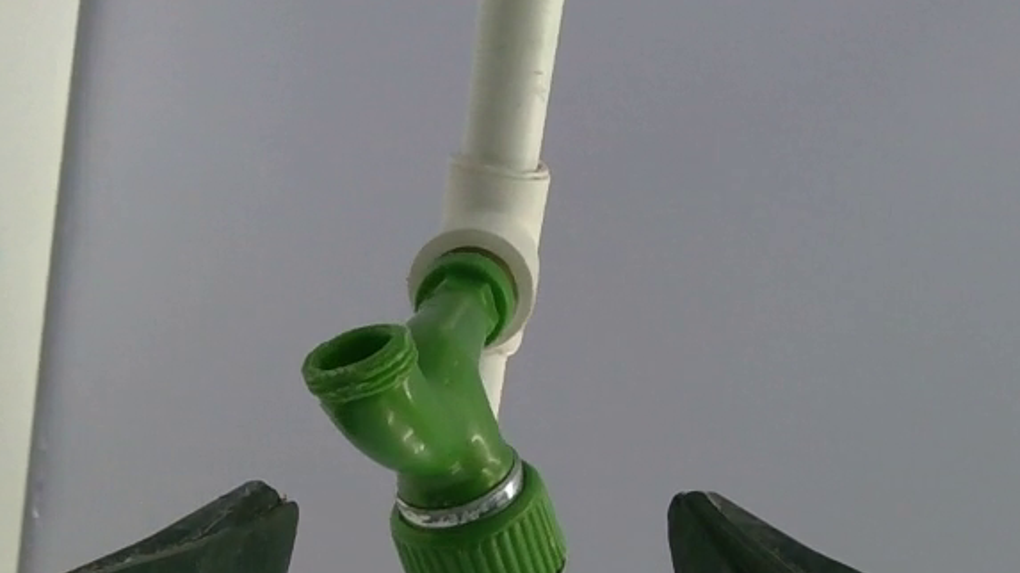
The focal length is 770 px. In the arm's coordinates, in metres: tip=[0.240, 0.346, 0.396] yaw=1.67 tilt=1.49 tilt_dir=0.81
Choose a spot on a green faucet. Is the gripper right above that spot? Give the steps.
Green faucet: at (390, 376)
Spot straight below the gripper: (437, 474)
Gap right in the image ≈ 0.020 m (measured in the arm's xy plane; from this camera angle, the point appears left of the landing spot)
Gap up in the image ≈ 0.014 m
Image right, in the arm's axes = (cos(yaw), sin(yaw)) = (cos(1.67), sin(1.67)) = (-0.099, 0.995)
Image up, in the arm's axes = (-sin(yaw), cos(yaw)) = (-0.995, -0.099)
Move = gap right · image right + gap up · image up = 0.020 · (-0.099, 0.995) + 0.014 · (-0.995, -0.099) = (-0.016, 0.019) m
Goal = tip + move = (0.240, 0.346) + (-0.016, 0.019) = (0.224, 0.365) m
Length of the move = √((-0.016)² + 0.019²) = 0.025 m
Lined up (within 0.02 m)? 0.025 ≥ 0.02, so no
